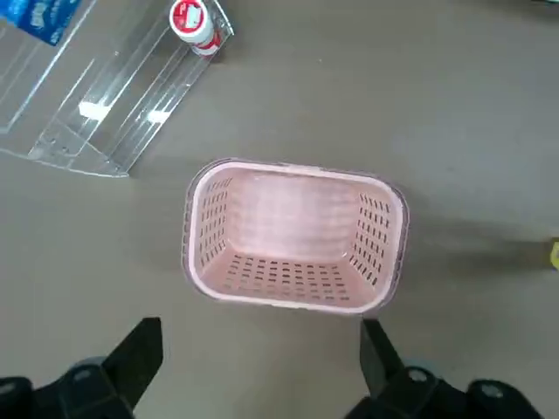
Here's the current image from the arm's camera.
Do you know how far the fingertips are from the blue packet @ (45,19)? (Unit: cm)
41
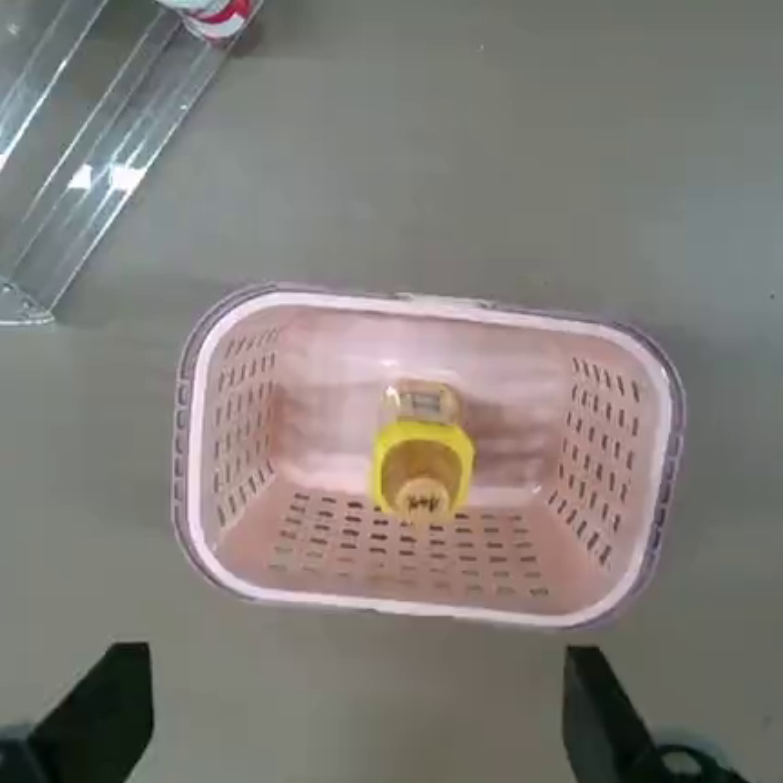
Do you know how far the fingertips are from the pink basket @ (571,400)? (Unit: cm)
44
